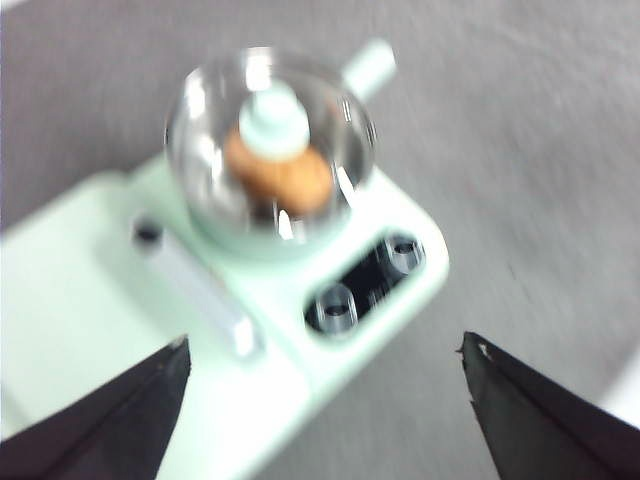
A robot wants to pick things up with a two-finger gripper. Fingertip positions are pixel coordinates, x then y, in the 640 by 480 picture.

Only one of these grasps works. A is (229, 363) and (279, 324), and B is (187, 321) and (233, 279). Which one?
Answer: B

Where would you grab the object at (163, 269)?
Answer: [[178, 315], [227, 271]]

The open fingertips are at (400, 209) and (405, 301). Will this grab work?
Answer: Yes

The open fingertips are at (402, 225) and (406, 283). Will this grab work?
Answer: Yes

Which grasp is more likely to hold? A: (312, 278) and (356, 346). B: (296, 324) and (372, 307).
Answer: B

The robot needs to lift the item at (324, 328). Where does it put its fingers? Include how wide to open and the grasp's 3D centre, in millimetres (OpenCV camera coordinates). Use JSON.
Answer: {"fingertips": [[295, 320], [371, 303]], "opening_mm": 67, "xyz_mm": [5, 60, 382]}

